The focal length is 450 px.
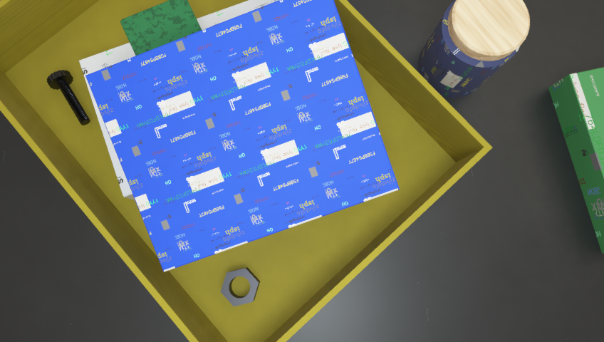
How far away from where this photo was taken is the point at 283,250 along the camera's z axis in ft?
1.475

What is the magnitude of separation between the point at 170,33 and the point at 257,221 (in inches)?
7.66

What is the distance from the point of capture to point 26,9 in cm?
43.6

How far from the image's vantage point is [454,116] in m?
0.399

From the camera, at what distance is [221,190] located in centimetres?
34.4

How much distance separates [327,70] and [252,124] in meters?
0.069

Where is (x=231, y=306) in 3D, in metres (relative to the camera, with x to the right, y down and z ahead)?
(-0.069, 0.133, 0.440)

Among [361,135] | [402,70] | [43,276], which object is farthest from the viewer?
[43,276]

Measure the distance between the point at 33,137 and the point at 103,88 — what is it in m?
0.112

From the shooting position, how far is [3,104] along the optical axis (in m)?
0.400

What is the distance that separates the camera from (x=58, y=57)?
483 millimetres

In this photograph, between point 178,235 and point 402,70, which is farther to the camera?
point 402,70

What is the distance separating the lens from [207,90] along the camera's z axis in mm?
337

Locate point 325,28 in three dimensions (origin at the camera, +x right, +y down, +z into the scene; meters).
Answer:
(0.017, -0.104, 0.329)

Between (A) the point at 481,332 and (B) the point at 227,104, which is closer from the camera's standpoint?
(B) the point at 227,104

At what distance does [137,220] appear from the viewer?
0.454 metres

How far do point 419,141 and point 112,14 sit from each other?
359 millimetres
